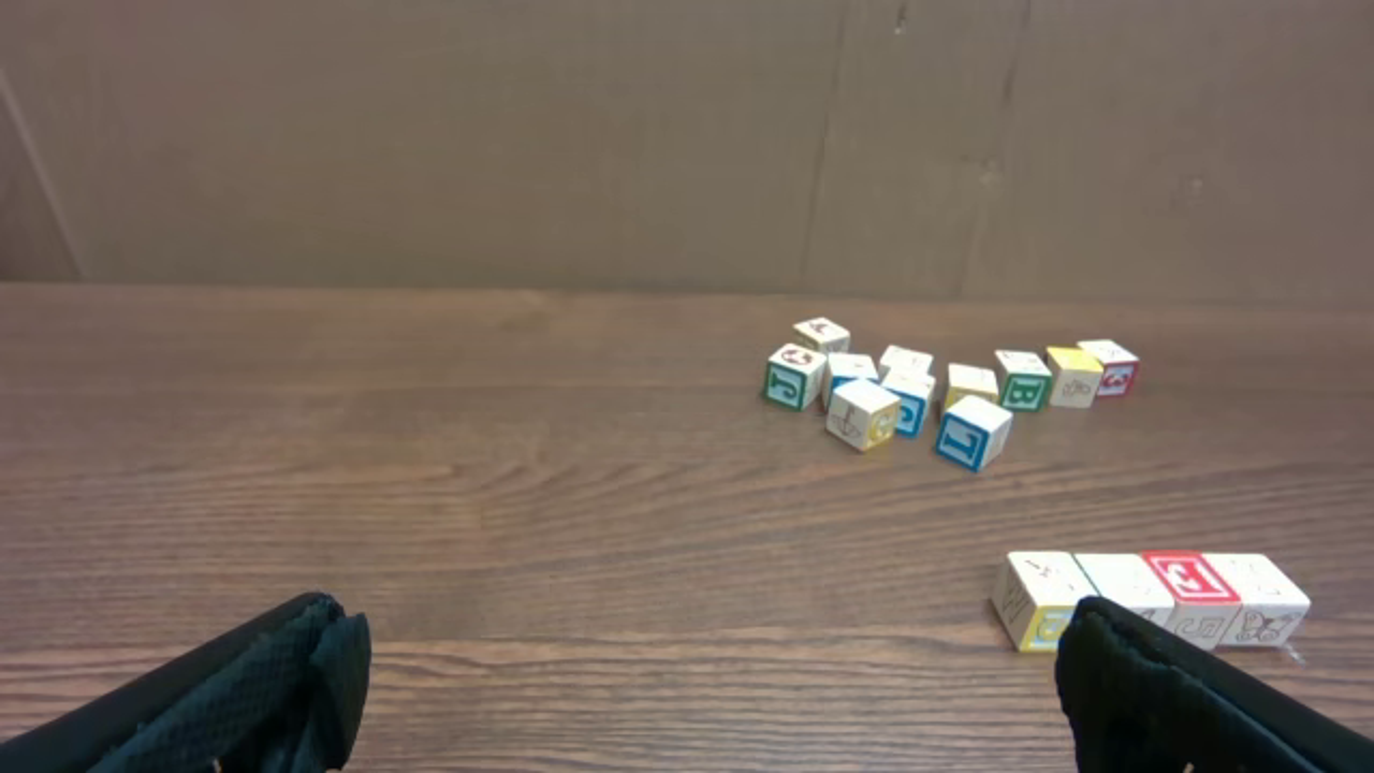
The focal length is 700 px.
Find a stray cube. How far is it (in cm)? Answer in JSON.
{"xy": [1042, 587], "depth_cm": 29.1}
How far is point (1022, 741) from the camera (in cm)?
26.3
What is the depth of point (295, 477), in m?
0.37
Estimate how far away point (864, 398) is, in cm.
41.7
